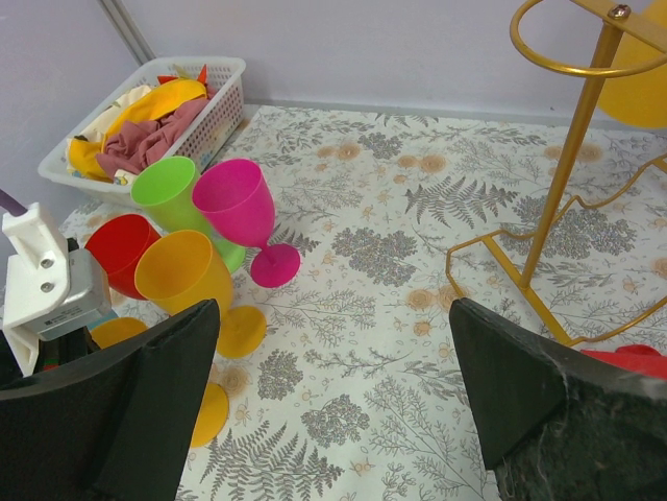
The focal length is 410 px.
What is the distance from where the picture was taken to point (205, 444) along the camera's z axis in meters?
0.461

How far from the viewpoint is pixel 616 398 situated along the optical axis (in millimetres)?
62

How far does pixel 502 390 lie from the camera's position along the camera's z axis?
10.5cm

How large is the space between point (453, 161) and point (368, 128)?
173mm

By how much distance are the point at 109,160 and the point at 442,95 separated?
55.7cm

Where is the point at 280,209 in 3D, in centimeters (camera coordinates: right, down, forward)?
(-9.0, -7.3, 65.3)

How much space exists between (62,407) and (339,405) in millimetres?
416

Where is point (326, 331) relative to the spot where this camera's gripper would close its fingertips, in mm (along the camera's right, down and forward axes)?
(-12, 76, 360)

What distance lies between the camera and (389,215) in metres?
0.595

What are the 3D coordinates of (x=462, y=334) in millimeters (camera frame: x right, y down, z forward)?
(43, 27, 140)

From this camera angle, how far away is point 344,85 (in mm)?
763

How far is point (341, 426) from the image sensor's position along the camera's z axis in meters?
0.440

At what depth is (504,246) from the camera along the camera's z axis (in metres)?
0.522

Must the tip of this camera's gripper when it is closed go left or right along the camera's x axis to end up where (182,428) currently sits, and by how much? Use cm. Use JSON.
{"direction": "left", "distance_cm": 4.3}

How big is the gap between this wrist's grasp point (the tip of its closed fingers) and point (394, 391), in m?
0.333

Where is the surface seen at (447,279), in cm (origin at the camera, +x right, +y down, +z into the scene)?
(13.9, 3.0, 51.4)

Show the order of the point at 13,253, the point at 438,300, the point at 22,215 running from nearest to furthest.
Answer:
the point at 22,215
the point at 438,300
the point at 13,253

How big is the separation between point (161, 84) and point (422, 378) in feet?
2.462

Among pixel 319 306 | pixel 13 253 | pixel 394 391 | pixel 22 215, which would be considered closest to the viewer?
pixel 22 215

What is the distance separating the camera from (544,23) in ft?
1.803

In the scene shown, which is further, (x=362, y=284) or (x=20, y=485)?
(x=362, y=284)

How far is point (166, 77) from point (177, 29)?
0.099 metres

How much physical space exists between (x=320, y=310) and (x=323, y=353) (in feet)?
0.193

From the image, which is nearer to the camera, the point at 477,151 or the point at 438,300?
the point at 438,300

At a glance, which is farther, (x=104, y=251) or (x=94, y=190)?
(x=94, y=190)

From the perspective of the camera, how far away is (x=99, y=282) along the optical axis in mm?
243

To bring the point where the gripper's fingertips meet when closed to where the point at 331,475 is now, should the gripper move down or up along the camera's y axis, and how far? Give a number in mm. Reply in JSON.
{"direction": "down", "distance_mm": 206}
